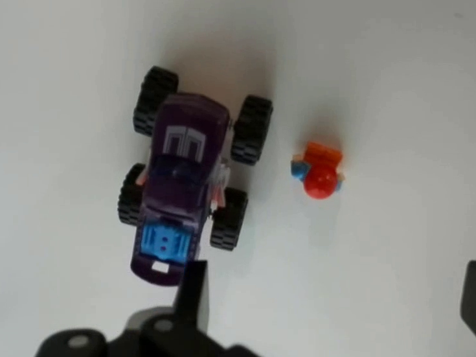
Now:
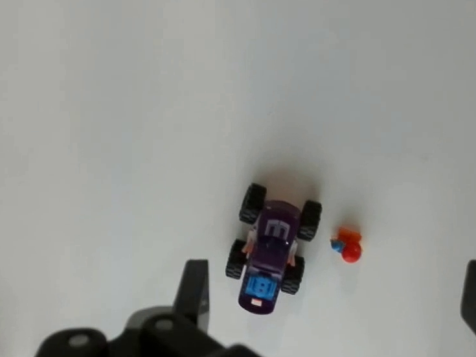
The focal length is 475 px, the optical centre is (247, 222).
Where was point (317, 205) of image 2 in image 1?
[264, 103]
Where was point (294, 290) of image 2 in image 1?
[229, 245]
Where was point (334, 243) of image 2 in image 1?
[296, 167]
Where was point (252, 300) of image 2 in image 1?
[155, 264]
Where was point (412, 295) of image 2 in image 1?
[416, 250]
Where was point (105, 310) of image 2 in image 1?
out of view
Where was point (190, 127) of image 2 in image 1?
out of view
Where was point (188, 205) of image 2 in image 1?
[60, 108]
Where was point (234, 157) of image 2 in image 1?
[124, 22]
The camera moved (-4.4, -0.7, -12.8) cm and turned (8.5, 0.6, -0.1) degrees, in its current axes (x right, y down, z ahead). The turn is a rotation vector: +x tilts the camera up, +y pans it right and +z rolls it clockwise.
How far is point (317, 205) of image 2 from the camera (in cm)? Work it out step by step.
In image 1: (264, 103)
Lens distortion: small
With the camera's turn undone = (264, 103) rotated by (-8.5, -0.6, 0.1) degrees = (259, 176)
Disparity in x = 259 - 317 = -58 px
Pixels from centre = 259 - 247 = 12 px
Depth = (focal length * move right - pixels from centre * move ahead) / disparity = (475 * (-4.4) - 12 * (-12.8)) / (-58) = (-2090 - (-153.6)) / (-58) = -1936.4 / (-58) = 33.4 cm
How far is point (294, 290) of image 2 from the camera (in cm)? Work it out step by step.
In image 1: (229, 245)
Lens distortion: small
With the camera's turn undone = (229, 245) rotated by (-8.5, -0.6, 0.1) degrees = (224, 317)
Disparity in x = 224 - 294 = -70 px
Pixels from centre = 224 - 247 = -23 px
Depth = (focal length * move right - pixels from centre * move ahead) / disparity = (475 * (-4.4) - (-23) * (-12.8)) / (-70) = (-2090 - 294.4) / (-70) = -2384.4 / (-70) = 34.1 cm
